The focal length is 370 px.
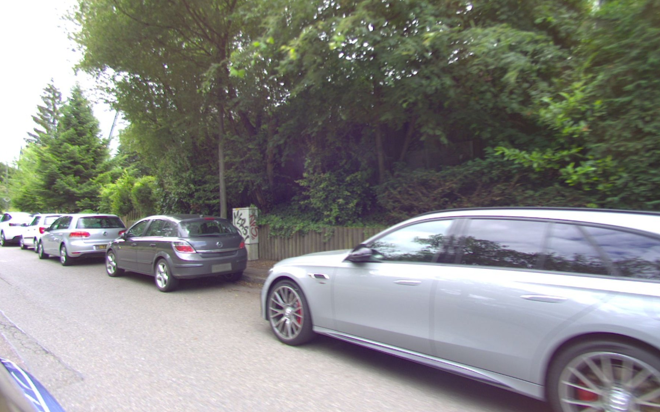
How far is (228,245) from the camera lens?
23.8 feet

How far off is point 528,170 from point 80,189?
2635 centimetres

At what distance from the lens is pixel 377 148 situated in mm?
8968

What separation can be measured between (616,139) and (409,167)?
4314 millimetres

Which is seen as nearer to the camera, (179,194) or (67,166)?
(179,194)

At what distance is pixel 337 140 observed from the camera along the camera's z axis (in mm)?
9146

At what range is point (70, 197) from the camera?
2333 cm

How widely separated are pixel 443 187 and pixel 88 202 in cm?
2406

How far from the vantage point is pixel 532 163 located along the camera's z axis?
18.8ft

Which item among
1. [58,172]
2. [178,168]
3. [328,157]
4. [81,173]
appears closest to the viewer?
[328,157]

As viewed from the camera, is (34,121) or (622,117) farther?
(34,121)

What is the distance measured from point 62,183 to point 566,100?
2603 centimetres

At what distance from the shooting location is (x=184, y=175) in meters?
12.1

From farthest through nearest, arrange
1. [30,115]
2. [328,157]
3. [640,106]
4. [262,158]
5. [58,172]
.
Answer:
[30,115], [58,172], [262,158], [328,157], [640,106]

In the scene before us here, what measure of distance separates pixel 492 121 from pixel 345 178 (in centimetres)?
342

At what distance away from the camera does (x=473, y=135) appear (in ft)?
26.4

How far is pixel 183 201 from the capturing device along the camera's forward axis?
1344 cm

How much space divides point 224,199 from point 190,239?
6.29 m

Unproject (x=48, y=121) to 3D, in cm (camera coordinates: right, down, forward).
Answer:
(-3431, -1003, 4481)

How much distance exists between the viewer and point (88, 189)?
2346 cm

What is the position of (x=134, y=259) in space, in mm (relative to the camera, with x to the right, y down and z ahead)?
(-4145, 1103, 7795)

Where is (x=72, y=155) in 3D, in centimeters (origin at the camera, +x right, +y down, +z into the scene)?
(-1634, -311, 2334)
